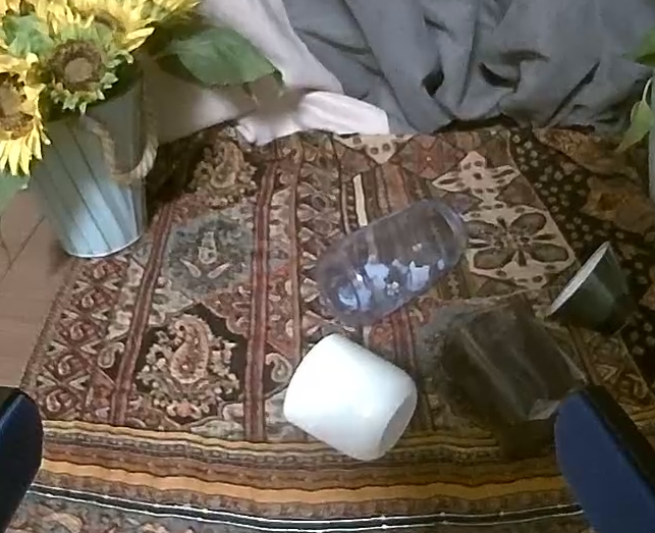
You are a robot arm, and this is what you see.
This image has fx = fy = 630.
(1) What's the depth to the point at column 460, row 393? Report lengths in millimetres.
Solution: It's roughly 436 millimetres from the lens.
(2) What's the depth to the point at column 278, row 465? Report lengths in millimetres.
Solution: It's roughly 401 millimetres from the lens.
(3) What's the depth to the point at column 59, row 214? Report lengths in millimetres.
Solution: It's roughly 557 millimetres from the lens.
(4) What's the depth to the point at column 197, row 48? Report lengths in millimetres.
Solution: It's roughly 544 millimetres from the lens.
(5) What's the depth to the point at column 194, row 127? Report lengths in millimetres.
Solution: It's roughly 664 millimetres from the lens.
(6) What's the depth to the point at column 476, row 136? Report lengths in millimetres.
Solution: It's roughly 675 millimetres from the lens.
